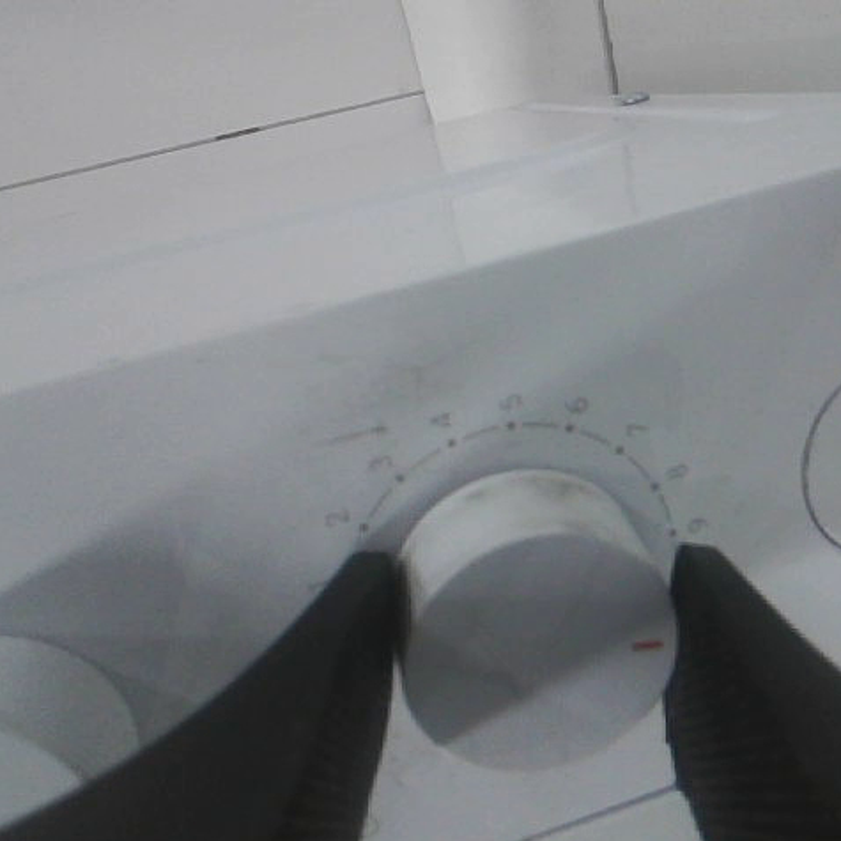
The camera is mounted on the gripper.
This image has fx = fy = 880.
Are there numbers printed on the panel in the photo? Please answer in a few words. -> Yes, there are.
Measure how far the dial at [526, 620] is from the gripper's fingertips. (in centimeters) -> My estimate: 1.3 cm.
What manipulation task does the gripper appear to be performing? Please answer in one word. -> Turning
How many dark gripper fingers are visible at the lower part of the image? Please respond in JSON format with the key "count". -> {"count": 2}
